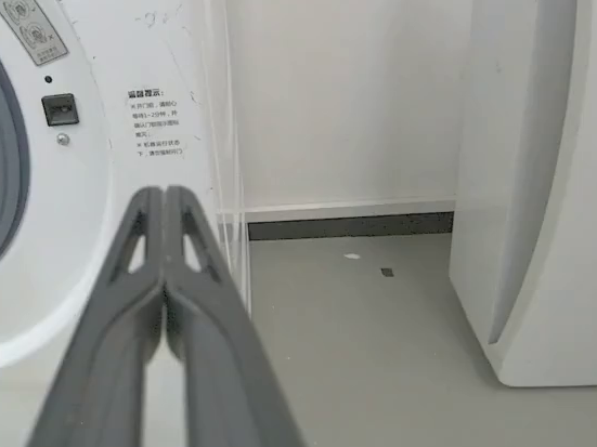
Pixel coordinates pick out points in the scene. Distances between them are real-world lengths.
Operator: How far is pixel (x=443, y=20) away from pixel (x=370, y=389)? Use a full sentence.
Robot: The real-world distance between pixel (x=443, y=20) and pixel (x=370, y=389) is approximately 0.528 meters.
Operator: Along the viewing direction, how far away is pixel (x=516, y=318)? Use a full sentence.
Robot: The range from the camera to pixel (x=516, y=318) is 0.684 meters.
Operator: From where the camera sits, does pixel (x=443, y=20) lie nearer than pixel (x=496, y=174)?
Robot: nope
